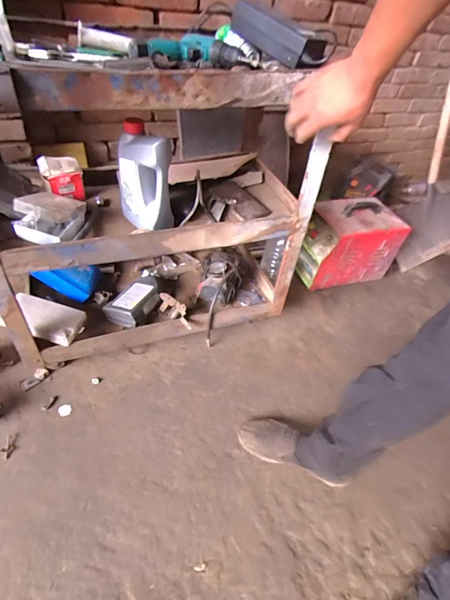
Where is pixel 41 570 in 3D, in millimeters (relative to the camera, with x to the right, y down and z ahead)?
(-338, 495, 684)

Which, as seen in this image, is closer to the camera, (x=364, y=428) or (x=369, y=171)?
(x=364, y=428)

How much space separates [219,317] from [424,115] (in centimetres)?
154.4

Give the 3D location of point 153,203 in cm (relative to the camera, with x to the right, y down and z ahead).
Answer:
(-15.4, -20.6, 75.4)

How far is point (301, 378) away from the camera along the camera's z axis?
3.575ft

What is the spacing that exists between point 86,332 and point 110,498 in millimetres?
372

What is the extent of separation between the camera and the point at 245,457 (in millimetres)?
901

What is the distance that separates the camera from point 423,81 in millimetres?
1603

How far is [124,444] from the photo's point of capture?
2.836 ft

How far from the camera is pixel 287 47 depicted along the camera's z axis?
66.8 cm

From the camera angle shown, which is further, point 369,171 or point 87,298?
point 369,171

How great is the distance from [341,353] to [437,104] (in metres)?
1.404

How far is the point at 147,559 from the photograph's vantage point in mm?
736

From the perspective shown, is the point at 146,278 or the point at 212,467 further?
the point at 146,278

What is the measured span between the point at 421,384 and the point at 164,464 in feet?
1.870

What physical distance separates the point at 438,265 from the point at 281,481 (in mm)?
1255

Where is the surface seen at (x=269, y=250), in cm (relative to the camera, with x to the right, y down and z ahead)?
(13.9, -15.9, 115.5)

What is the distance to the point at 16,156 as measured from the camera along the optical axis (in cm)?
84.9

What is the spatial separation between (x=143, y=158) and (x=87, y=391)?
597mm

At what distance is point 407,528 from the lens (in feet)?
2.873

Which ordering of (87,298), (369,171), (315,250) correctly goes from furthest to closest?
(369,171)
(315,250)
(87,298)

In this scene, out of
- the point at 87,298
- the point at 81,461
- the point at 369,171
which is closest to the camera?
the point at 81,461

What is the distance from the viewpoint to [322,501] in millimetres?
860
